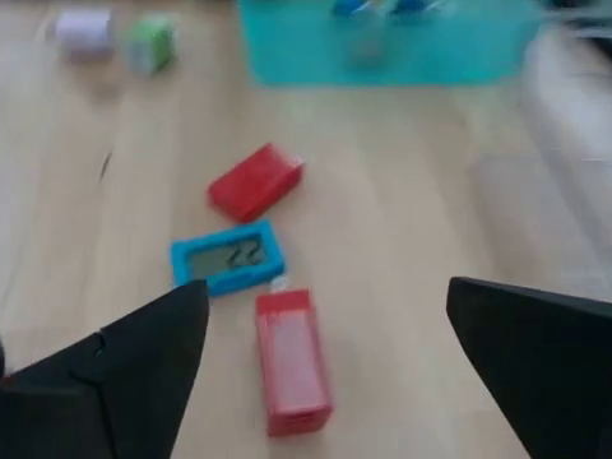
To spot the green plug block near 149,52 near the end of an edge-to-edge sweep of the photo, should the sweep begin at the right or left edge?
Right
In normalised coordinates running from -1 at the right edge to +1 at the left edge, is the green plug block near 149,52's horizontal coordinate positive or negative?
Positive
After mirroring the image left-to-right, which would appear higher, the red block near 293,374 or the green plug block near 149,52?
The green plug block
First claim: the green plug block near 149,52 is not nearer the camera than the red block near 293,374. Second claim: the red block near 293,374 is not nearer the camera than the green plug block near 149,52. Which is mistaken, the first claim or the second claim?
The second claim
